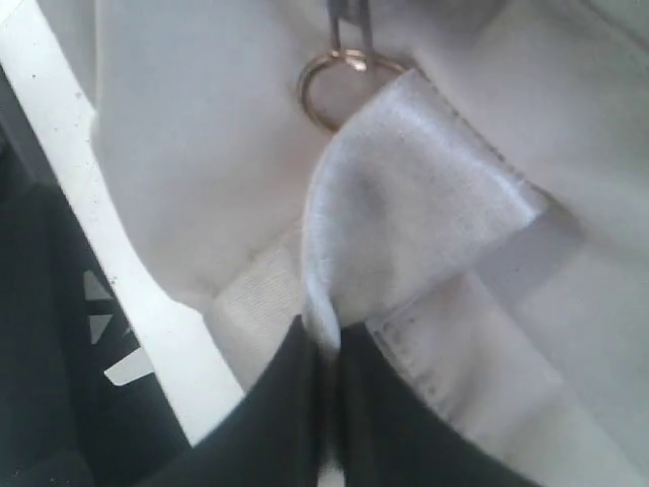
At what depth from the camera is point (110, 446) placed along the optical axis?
407 mm

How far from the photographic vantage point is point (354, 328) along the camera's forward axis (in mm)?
108

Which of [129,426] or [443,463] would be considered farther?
[129,426]

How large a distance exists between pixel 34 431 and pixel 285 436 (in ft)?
1.28

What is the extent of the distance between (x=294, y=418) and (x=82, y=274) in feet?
0.99

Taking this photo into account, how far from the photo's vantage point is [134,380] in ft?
1.47

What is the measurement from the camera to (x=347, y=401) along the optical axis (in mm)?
84

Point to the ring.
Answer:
(327, 91)

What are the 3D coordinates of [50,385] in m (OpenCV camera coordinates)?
(-0.193, 0.114, 0.356)

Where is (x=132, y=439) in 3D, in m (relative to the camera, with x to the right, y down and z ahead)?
(-0.160, 0.180, 0.422)

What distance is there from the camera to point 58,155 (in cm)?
29.5

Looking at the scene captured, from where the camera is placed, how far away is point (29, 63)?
311mm

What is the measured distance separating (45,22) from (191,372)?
231mm

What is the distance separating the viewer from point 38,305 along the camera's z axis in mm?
321

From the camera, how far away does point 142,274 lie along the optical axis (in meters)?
0.26

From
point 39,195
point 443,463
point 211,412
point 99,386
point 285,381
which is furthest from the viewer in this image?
point 99,386

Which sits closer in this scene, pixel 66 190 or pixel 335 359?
pixel 335 359

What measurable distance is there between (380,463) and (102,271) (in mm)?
249
